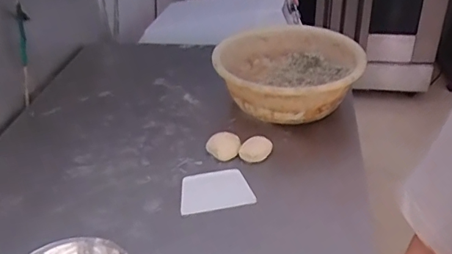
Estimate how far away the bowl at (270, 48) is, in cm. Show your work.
Opposite edges: (212, 63), (366, 63)
Physical size ≈ 35.9 cm
Size in pixels = 366 - 212 = 154 px
Focal length ≈ 470 px
Depth = focal length × physical size / size in pixels = 470 × 35.9 / 154 = 109.6 cm
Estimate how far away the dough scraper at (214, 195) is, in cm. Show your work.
Opposite edges: (180, 210), (256, 197)
Physical size ≈ 14.2 cm
Size in pixels = √((256 - 180)² + (210 - 197)²) = 77 px
Depth = focal length × physical size / size in pixels = 470 × 14.2 / 77 = 86.7 cm
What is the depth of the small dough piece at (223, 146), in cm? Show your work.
Opposite edges: (205, 145), (240, 145)
Physical size ≈ 7.1 cm
Size in pixels = 240 - 205 = 35 px
Depth = focal length × physical size / size in pixels = 470 × 7.1 / 35 = 95.3 cm
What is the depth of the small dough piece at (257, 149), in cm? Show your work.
Opposite edges: (239, 149), (272, 149)
Physical size ≈ 6.8 cm
Size in pixels = 272 - 239 = 33 px
Depth = focal length × physical size / size in pixels = 470 × 6.8 / 33 = 96.8 cm
